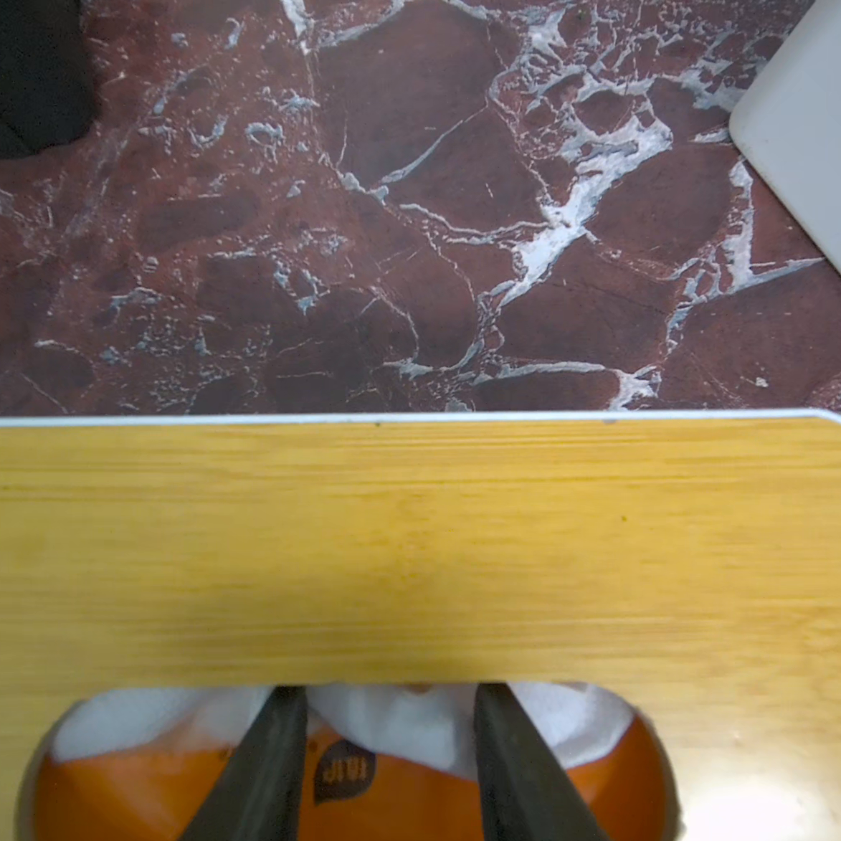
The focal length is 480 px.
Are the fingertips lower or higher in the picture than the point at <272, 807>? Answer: The fingertips are higher in the picture.
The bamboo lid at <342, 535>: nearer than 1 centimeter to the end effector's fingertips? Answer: no
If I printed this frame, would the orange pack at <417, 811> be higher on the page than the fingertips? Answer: No.
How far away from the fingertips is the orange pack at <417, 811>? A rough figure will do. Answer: 2 centimeters away.
